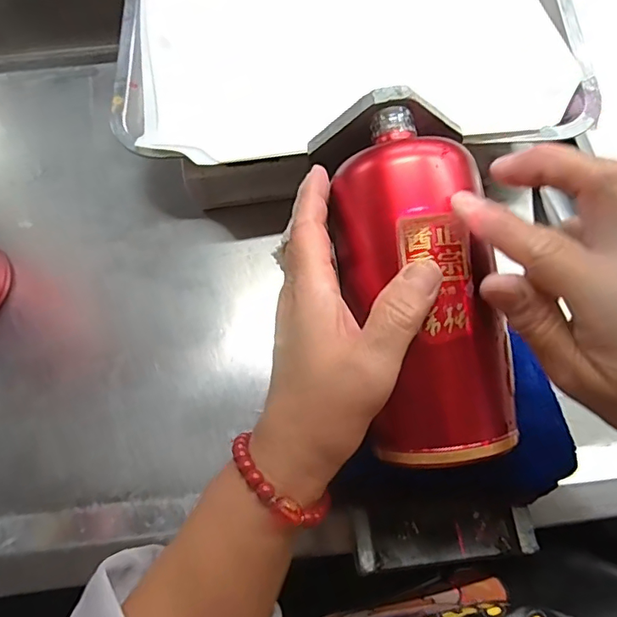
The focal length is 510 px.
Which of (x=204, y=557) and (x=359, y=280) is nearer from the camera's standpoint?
(x=204, y=557)

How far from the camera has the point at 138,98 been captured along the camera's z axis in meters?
0.374

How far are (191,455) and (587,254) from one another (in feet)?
0.882

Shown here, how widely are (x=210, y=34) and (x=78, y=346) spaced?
26.7cm

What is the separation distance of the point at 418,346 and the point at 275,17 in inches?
12.90

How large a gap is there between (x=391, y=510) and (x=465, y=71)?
33.3 centimetres

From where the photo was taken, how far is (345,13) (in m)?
0.430

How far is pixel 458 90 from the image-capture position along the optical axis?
0.396m

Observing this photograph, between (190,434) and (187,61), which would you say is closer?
(190,434)

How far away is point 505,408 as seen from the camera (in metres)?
0.258

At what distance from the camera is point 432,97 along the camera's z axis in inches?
15.86

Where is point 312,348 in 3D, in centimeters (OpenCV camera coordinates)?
(0.2, 1.7, 22.4)

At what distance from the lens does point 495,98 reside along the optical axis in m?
0.386

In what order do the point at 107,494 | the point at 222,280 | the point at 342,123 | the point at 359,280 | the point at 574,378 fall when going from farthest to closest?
the point at 222,280 → the point at 107,494 → the point at 342,123 → the point at 359,280 → the point at 574,378

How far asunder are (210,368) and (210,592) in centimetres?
16.4

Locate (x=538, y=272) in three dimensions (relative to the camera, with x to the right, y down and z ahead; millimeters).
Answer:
(94, -15, 204)

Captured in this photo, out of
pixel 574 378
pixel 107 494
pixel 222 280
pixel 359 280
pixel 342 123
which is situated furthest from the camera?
pixel 222 280

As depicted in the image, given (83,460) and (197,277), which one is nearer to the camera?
(83,460)

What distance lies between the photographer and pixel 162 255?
1.313 feet

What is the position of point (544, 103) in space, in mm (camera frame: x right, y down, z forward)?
(175, -153, 369)

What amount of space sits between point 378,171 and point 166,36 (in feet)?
0.792

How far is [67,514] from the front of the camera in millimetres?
341

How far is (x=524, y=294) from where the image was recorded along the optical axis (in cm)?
21.1
